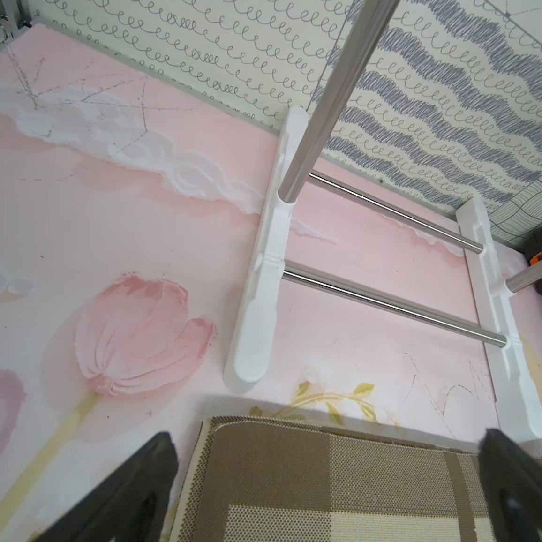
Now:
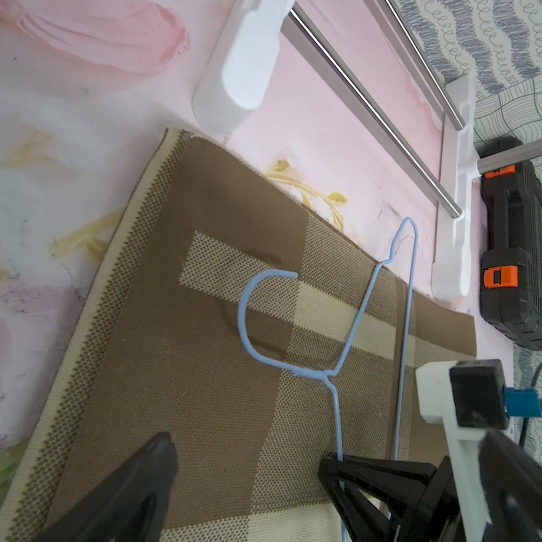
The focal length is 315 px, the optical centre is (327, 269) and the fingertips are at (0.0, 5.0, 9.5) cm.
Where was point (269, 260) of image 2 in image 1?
[296, 504]
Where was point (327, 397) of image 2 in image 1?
out of view
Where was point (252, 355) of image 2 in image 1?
out of view
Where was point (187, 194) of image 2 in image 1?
[219, 475]
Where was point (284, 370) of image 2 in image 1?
out of view
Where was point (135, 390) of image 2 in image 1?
out of view
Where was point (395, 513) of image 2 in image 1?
out of view
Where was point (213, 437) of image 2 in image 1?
out of view
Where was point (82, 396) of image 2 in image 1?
out of view
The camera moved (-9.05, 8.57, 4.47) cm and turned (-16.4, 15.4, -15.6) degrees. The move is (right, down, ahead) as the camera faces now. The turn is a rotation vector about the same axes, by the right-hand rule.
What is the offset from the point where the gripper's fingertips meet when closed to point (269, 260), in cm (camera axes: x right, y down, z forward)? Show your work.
Same point in image 1: (296, 504)
Lens distortion: small, but non-square pixels can throw off triangulation
Depth by eye: about 22.7 cm
Right of the camera = (x - centre x) * depth / focal length = (269 - 327) * 22.7 / 315 = -4.2 cm
Down from the camera = (y - centre y) * depth / focal length = (260 - 269) * 22.7 / 315 = -0.6 cm
From the fingertips = (right, down, depth) - fingertips = (-4.2, -0.6, 22.7) - (0.0, 5.0, 9.5) = (-4.2, -5.6, 13.2) cm
If I closed now, would that point be between the fingertips? no
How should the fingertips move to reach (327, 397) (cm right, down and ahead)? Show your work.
Same point in image 1: out of view, so can't triangulate
Depth by eye: about 25.1 cm
Right of the camera: about -0.1 cm
Down from the camera: about 9.5 cm
From the fingertips = (right, down, depth) - fingertips = (-0.1, 9.5, 25.1) - (0.0, 5.0, 9.5) = (-0.1, 4.5, 15.6) cm
If I closed now, would that point be between the fingertips? no
